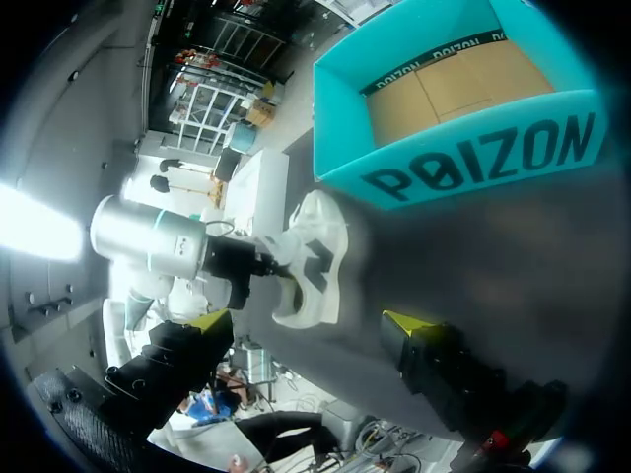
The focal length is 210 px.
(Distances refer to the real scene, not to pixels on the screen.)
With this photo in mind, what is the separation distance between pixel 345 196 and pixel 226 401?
287.0cm

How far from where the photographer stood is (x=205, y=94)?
3.016 m

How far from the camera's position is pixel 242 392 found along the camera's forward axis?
6.869 ft

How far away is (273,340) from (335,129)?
0.596m

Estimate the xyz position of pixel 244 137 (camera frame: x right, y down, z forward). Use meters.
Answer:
(-1.174, -1.837, 3.328)

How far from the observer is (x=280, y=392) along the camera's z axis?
1874 mm

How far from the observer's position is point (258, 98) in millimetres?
2670

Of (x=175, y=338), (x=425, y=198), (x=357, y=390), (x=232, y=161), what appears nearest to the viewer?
(x=175, y=338)

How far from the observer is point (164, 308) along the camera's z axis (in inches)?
54.15

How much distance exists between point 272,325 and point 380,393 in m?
0.407

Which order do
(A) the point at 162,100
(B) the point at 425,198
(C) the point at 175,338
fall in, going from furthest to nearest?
(A) the point at 162,100 > (B) the point at 425,198 > (C) the point at 175,338

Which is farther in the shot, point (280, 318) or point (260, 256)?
point (280, 318)

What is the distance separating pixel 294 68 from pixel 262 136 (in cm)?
137.5

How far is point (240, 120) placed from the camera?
3.593m

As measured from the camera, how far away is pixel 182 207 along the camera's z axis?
13.444 feet

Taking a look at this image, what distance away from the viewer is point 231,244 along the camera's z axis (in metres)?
0.303

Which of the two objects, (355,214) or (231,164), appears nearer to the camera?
(355,214)

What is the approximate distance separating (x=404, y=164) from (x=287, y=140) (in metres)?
2.527

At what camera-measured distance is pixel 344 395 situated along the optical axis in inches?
13.58

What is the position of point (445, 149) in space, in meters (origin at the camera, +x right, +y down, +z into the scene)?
(0.125, -0.082, 0.148)

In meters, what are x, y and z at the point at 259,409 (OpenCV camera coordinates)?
(-0.720, 2.503, 2.233)

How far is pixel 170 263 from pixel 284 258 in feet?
0.627

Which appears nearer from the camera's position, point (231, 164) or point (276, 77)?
point (231, 164)
